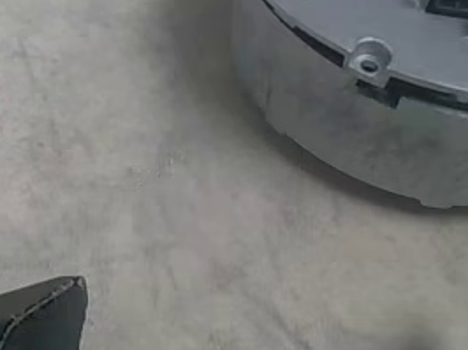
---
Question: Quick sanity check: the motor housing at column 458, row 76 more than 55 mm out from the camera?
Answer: Yes.

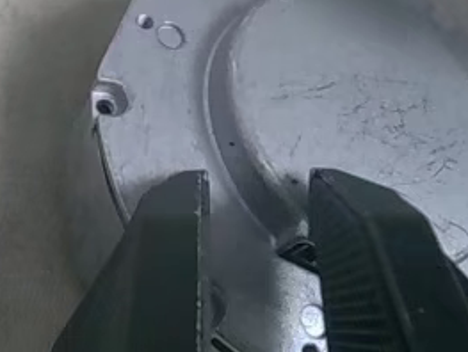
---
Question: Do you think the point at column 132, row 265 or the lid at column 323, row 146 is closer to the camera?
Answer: The point at column 132, row 265 sits closer.

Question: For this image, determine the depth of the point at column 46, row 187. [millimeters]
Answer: Approximately 119 mm.

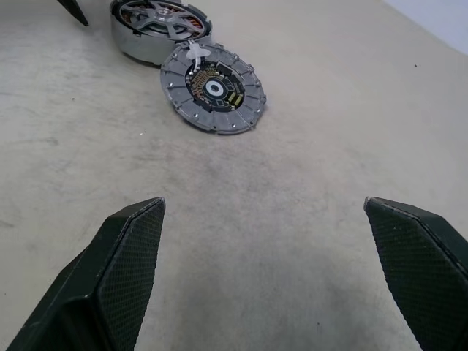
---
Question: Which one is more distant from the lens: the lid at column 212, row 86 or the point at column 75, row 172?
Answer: It's the lid at column 212, row 86.

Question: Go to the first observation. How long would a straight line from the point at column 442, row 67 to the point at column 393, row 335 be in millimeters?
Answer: 40 mm

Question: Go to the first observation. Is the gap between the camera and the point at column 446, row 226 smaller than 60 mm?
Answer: No.

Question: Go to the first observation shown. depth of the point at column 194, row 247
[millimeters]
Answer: Roughly 110 mm.

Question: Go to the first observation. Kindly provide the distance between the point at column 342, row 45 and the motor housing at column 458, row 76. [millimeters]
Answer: Roughly 16 mm in a straight line.

